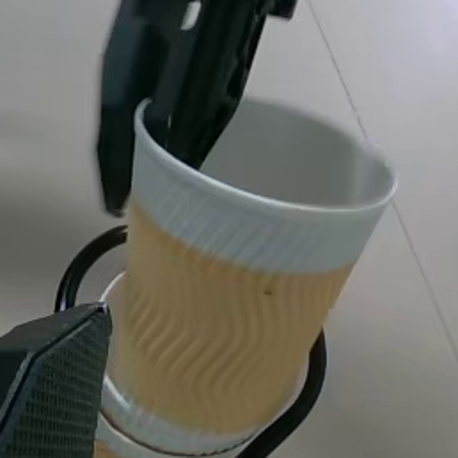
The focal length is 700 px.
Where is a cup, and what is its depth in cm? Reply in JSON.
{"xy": [245, 244], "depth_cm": 16.9}
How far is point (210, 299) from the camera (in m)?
0.182
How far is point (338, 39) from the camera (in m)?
0.589
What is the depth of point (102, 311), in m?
0.102
